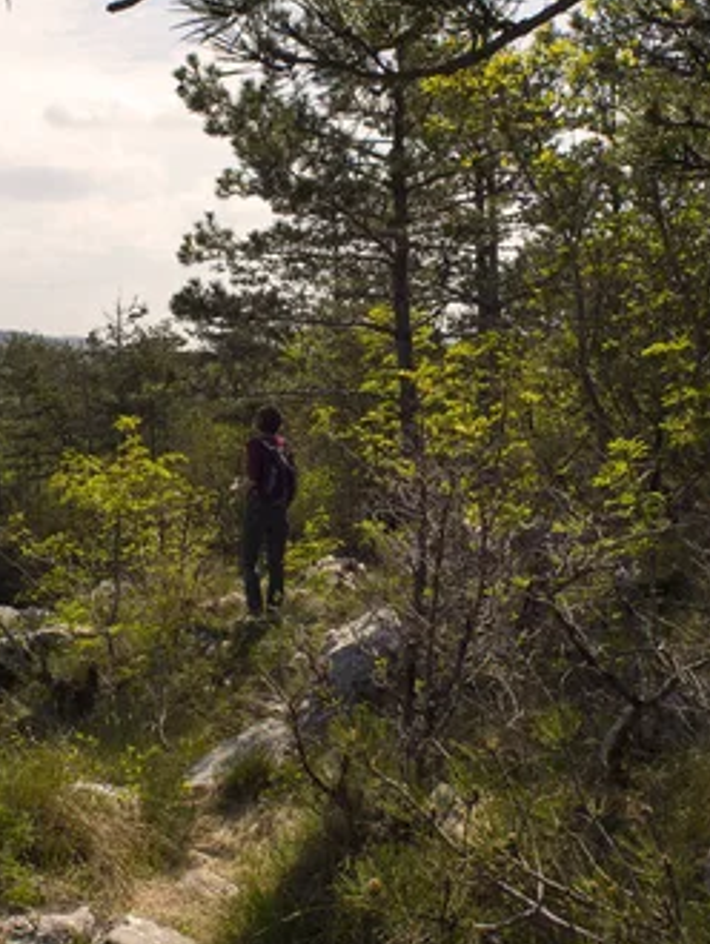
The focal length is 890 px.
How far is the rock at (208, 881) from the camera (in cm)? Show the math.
Edges: (183, 873), (236, 894)
Real size: about 23.9 cm
Apparent size = sqrt((236 - 183)^2 + (894 - 873)^2) = 57 px
Distance = focal length * real size / apparent size = 890 * 23.9 / 57 = 373.2 cm
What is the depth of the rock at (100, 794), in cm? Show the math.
Edges: (75, 781), (137, 805)
Real size: about 30.0 cm
Apparent size = sqrt((137 - 75)^2 + (805 - 781)^2) = 66 px
Distance = focal length * real size / apparent size = 890 * 30.0 / 66 = 404.5 cm
